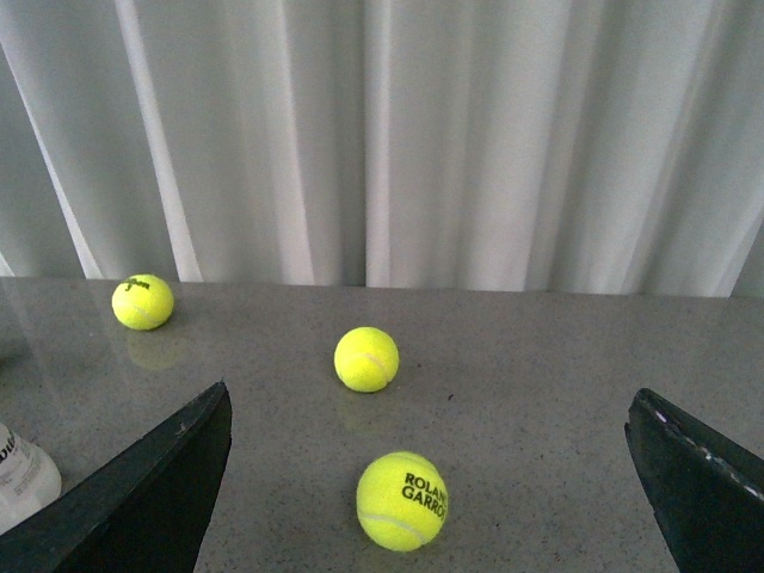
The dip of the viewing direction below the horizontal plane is 29°.
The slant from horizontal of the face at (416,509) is 53°.
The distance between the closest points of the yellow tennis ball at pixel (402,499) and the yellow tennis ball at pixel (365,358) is 127 mm.
